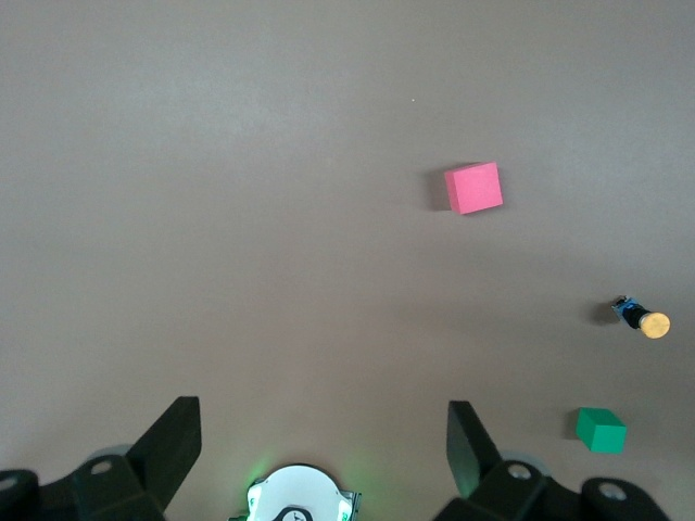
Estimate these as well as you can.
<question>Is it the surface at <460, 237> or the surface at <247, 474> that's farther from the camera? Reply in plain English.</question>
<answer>Between the surface at <460, 237> and the surface at <247, 474>, the object deeper in the scene is the surface at <247, 474>.</answer>
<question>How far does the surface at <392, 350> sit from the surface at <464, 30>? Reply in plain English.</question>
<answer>The straight-line distance between the surface at <464, 30> and the surface at <392, 350> is 48.9 centimeters.</answer>
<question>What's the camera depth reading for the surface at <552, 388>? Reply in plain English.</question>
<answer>The photo places the surface at <552, 388> at a depth of 70.2 centimeters.</answer>
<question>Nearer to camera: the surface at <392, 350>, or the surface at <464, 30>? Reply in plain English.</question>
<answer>Between the surface at <392, 350> and the surface at <464, 30>, the one closer to the camera is the surface at <464, 30>.</answer>
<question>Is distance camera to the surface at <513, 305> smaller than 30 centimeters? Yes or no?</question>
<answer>No</answer>
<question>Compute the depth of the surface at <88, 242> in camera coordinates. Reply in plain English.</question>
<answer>In camera coordinates, the surface at <88, 242> has a depth of 66.6 centimeters.</answer>
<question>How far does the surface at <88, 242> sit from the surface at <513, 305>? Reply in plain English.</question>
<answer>A straight line from the surface at <513, 305> to the surface at <88, 242> would be 68.6 centimeters long.</answer>
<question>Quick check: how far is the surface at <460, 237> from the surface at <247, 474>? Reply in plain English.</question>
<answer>distance from the surface at <460, 237> to the surface at <247, 474> is roughly 56.4 centimeters</answer>
